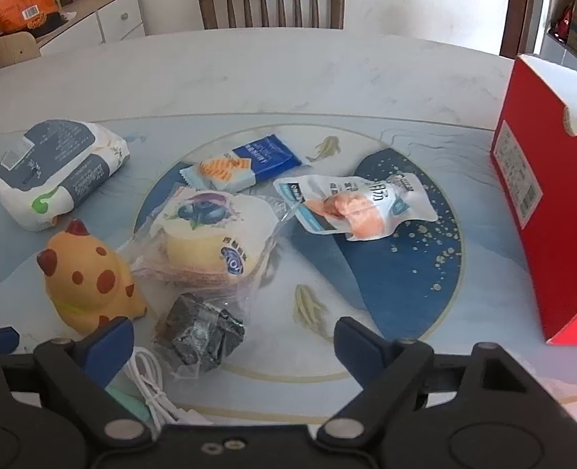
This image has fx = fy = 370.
What distance separates the spot at pixel x=489, y=135 from the camera? Answer: 35.6 cm.
What is the direct line distance between the spot at pixel x=536, y=364 and the spot at pixel x=386, y=195? Answer: 16.1 cm.
Give me the depth of the spot at pixel x=413, y=239. Answer: 25.9 cm.
Between the spot at pixel x=256, y=160 and the spot at pixel x=536, y=364, what's closest to the camera? Answer: The spot at pixel x=536, y=364.
